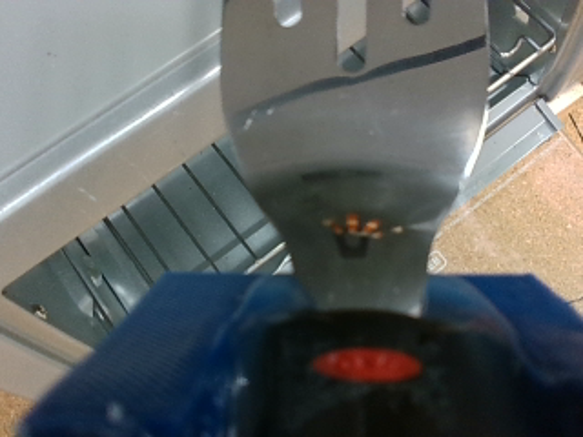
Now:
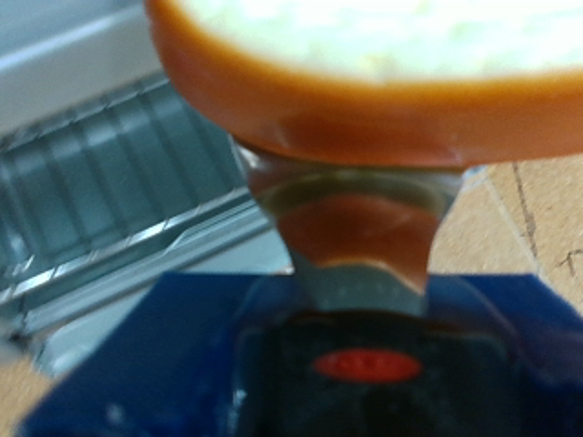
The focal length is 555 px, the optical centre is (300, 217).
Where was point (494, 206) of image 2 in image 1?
[566, 165]
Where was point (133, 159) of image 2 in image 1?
[241, 183]
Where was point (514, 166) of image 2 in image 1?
[576, 122]
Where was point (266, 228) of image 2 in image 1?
hidden
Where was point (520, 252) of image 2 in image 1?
out of view
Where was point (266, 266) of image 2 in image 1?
hidden
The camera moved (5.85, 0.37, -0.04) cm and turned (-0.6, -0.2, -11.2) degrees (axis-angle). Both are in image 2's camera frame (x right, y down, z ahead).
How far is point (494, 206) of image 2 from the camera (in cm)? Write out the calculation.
Match in image 1: (566, 165)
Lens distortion: small
Corrected for the turn = (566, 165) rotated by (0.6, 0.2, 11.2) degrees = (574, 212)
Shift in x = 574 - 494 = 80 px
Pixels from centre = 574 - 300 = 274 px
Depth = (focal length * move right - pixels from centre * move ahead) / shift = (555 * 5.85 - 274 * (-0.04)) / 80 = (3246.75 - (-10.96)) / 80 = 3257.71 / 80 = 40.7 cm
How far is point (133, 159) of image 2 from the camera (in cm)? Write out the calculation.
Match in image 1: (241, 183)
Lens distortion: small
Corrected for the turn = (241, 183) rotated by (0.6, 0.2, 11.2) degrees = (251, 167)
Shift in x = 251 - 133 = 118 px
Pixels from centre = 251 - 300 = -49 px
Depth = (focal length * move right - pixels from centre * move ahead) / shift = (555 * 5.85 - (-49) * (-0.04)) / 118 = (3246.75 - 1.96) / 118 = 3244.79 / 118 = 27.5 cm
